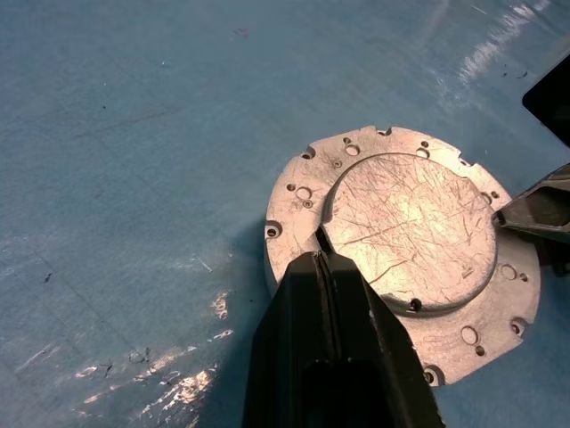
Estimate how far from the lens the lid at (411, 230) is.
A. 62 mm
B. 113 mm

B

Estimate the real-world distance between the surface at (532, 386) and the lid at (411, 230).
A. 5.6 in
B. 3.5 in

B

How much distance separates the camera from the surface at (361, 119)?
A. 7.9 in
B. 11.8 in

A

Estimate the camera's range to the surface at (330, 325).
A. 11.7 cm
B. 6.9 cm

B

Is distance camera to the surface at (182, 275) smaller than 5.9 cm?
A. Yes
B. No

B

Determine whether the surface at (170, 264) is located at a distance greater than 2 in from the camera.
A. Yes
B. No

A

